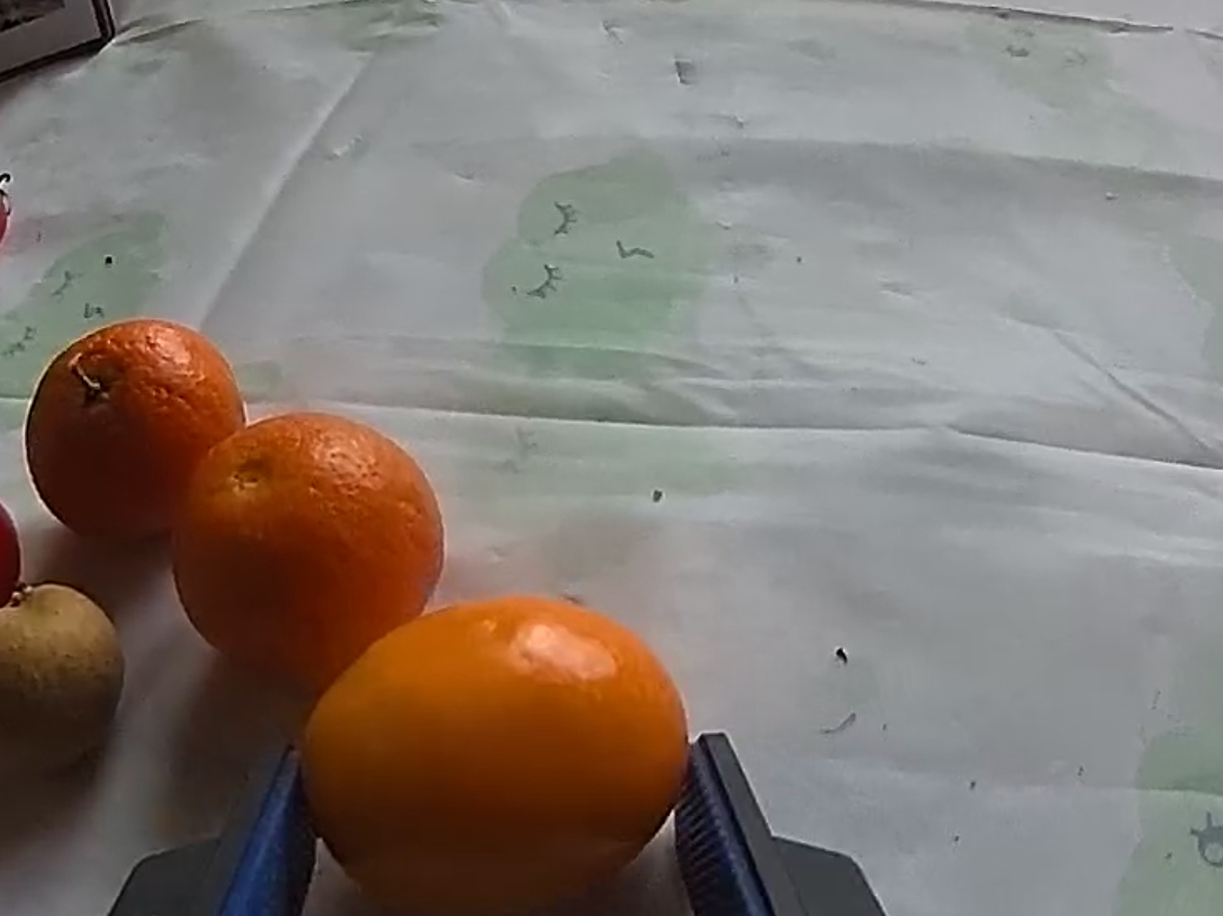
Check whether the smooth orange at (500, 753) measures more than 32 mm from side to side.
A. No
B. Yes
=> B
